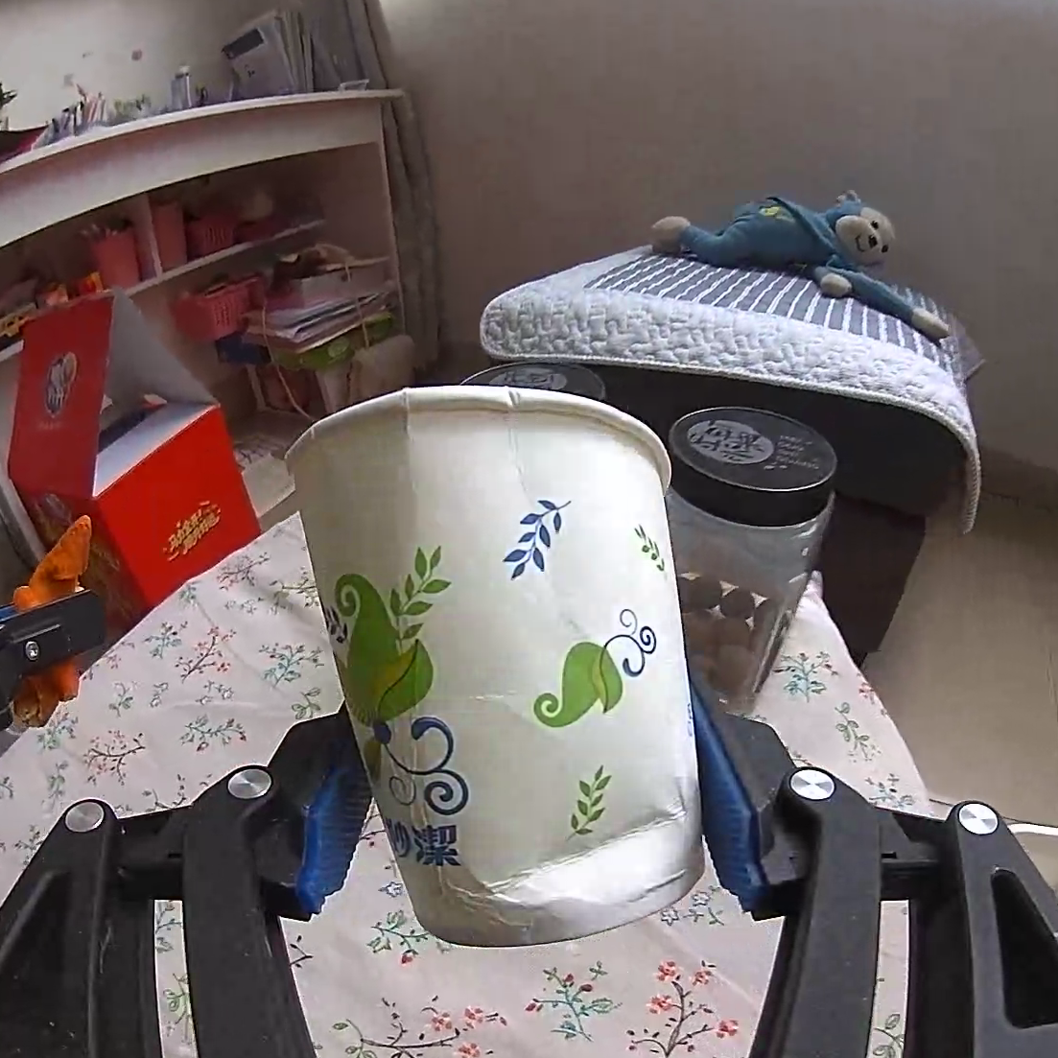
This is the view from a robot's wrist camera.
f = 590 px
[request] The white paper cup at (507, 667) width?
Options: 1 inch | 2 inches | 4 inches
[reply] 2 inches
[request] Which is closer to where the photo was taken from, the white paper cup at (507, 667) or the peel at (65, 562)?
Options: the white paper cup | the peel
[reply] the white paper cup
